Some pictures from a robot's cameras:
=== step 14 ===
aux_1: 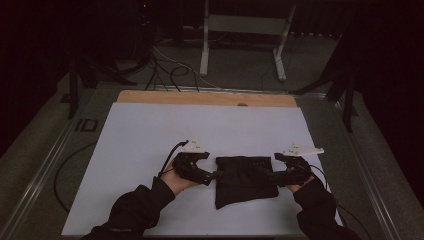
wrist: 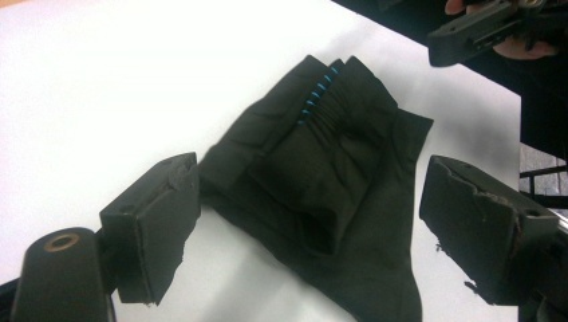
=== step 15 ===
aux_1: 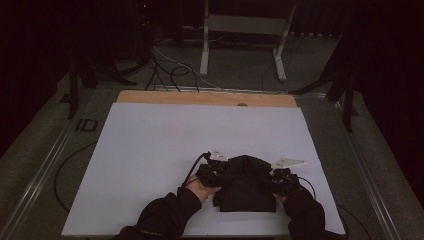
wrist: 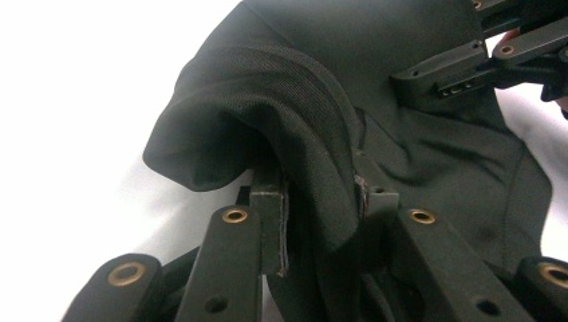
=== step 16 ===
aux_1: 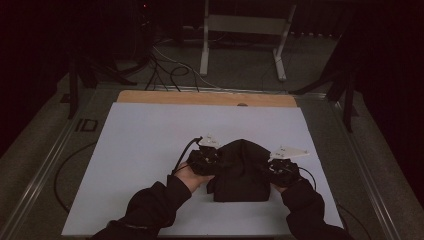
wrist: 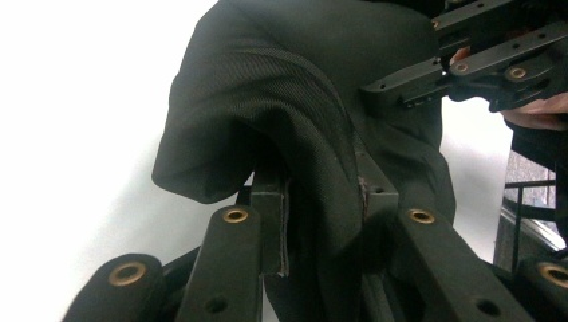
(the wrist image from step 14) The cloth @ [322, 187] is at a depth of 20.5 cm.
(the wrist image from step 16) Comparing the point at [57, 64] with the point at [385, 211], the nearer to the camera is the point at [385, 211].
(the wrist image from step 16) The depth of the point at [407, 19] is 15.4 cm.
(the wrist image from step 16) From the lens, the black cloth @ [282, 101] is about 7.8 cm away.
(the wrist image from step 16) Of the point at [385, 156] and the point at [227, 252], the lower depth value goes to the point at [227, 252].
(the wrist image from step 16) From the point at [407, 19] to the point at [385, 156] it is 7.4 cm.
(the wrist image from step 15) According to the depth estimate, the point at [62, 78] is 13.7 cm from the camera.
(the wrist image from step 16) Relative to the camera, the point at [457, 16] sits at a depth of 16.1 cm.
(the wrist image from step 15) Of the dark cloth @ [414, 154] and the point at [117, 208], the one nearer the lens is the point at [117, 208].
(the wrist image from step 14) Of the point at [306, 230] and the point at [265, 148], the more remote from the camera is the point at [265, 148].
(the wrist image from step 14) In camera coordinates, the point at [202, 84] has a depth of 26.4 cm.
